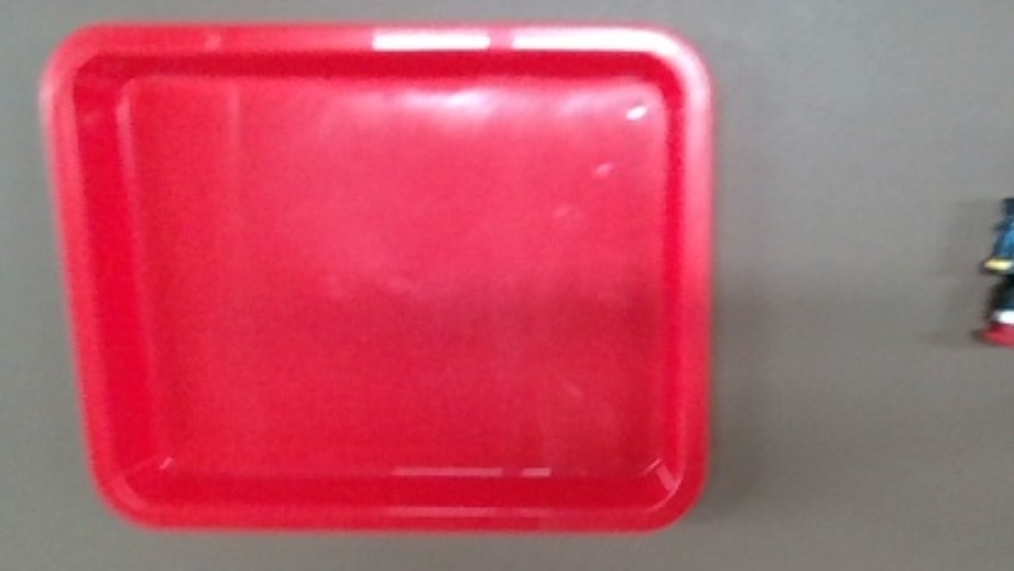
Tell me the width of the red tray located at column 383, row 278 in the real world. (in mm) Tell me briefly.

Maybe 335 millimetres.

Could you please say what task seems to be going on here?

Possibly placing items into a tray

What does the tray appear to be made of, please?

The tray appears to be made of shiny plastic.

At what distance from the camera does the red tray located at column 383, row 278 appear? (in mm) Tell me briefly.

Looks like 517 millimetres.

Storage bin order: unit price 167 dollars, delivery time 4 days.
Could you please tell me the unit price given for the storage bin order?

The unit price is 167 dollars.

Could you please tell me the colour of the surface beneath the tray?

Grey

